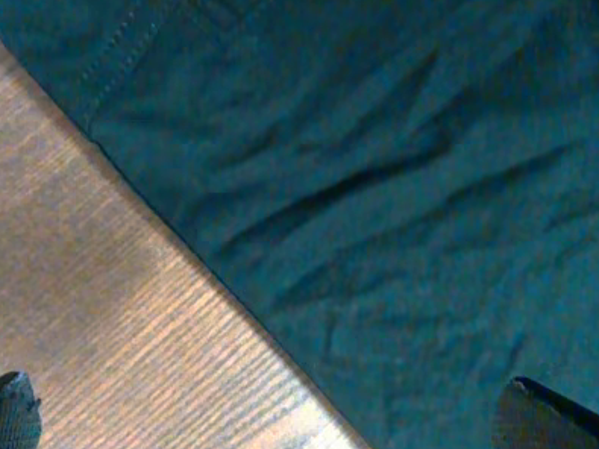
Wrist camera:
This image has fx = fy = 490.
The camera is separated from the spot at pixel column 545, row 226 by 219 mm.
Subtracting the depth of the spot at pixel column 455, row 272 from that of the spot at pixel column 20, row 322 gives -40 mm.
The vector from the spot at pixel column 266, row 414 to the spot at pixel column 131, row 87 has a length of 133 mm.
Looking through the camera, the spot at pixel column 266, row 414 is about 185 mm away.
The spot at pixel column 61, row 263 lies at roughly 171 mm from the camera.
